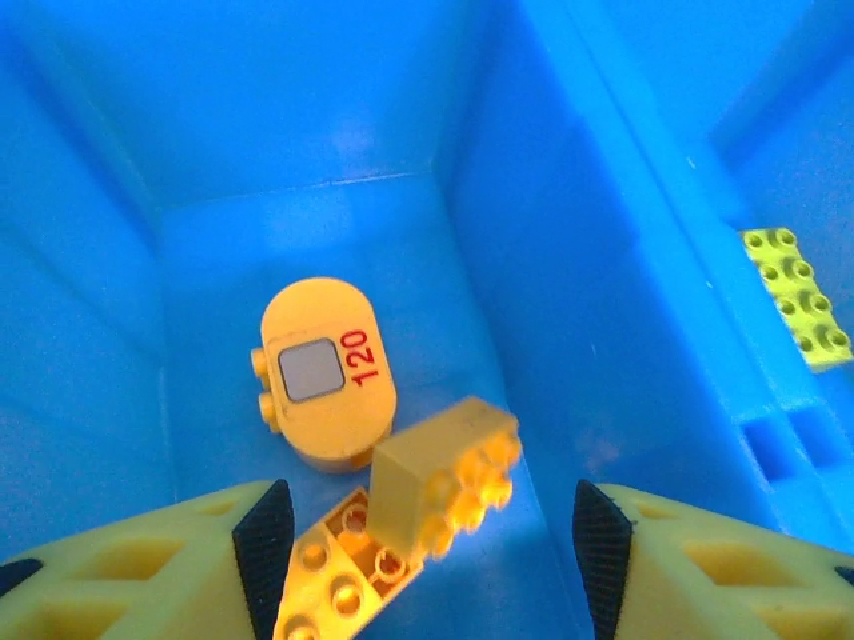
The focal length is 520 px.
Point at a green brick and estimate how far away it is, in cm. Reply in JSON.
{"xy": [798, 294], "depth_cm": 21.7}
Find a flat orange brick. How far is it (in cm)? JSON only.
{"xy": [334, 580], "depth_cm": 15.4}
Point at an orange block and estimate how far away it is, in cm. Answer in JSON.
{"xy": [441, 480], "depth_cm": 13.0}
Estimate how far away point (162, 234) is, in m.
0.22
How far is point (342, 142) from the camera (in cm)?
21.4
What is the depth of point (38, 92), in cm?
13.8
